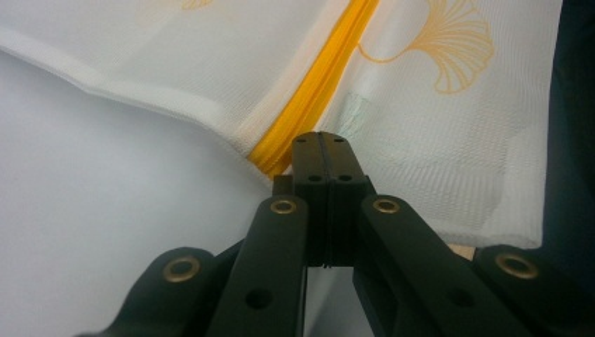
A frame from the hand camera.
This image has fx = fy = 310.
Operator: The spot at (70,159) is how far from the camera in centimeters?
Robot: Measured from the camera, the spot at (70,159) is 11.8cm away.
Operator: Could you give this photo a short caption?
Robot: Black gripper at the edge of printed white mesh
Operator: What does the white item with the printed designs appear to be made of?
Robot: Fine mesh fabric
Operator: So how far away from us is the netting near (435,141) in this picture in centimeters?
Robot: The scene depth at the netting near (435,141) is 10.6cm.
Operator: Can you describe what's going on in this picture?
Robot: A black gripper with its fingers together is positioned at the edge of a white mesh fabric item. The fabric has a bright yellow-orange strip and orange leaf-like designs printed on it. It lies over a plain pale surface, with a dark area along the right side.
